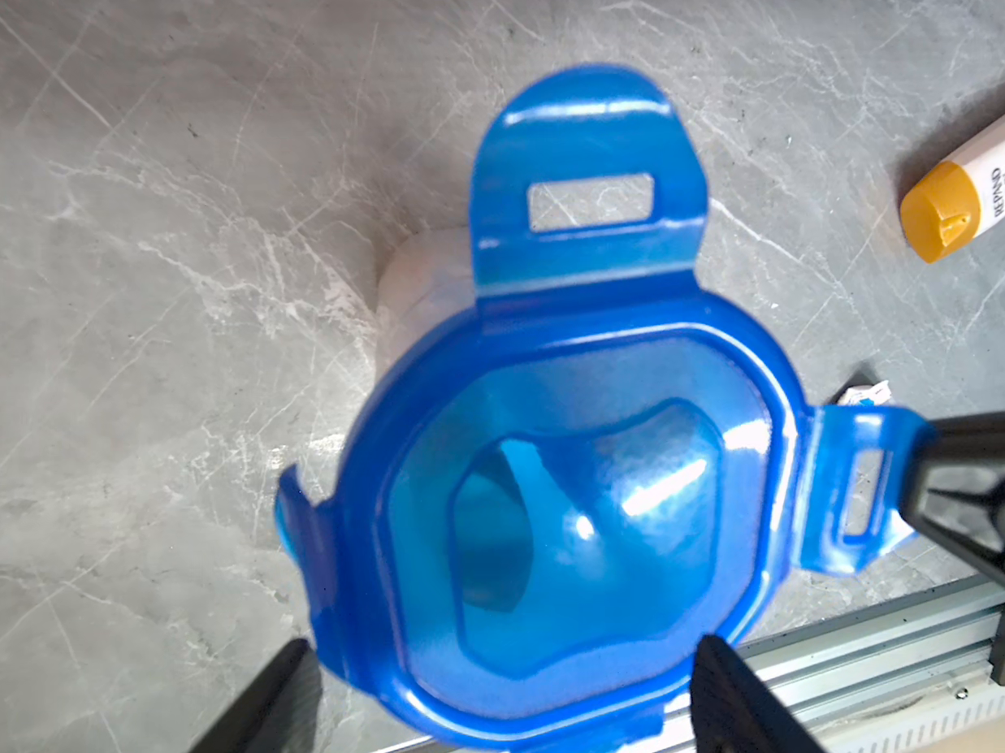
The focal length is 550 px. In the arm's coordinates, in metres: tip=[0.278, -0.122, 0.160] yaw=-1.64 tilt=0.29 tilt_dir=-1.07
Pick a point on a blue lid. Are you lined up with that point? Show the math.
Blue lid: at (577, 520)
Spot straight below the gripper: (510, 666)
Gap right in the picture ≈ 0.010 m
Gap up in the picture ≈ 0.028 m
Picture right, in the arm's axes = (cos(yaw), sin(yaw)) = (cos(-1.64), sin(-1.64)) = (-0.069, -0.998)
Picture up, in the arm's axes = (-sin(yaw), cos(yaw)) = (0.998, -0.069)
Move = gap right × picture right + gap up × picture up = 0.010 × (-0.069, -0.998) + 0.028 × (0.998, -0.069) = (0.027, -0.012) m
Target = tip + move = (0.278, -0.122) + (0.027, -0.012) = (0.305, -0.134) m
Distance to move = √(0.027² + (-0.012)²) = 0.030 m
Lined up (within 0.02 m)? 0.030 ≥ 0.02, so no
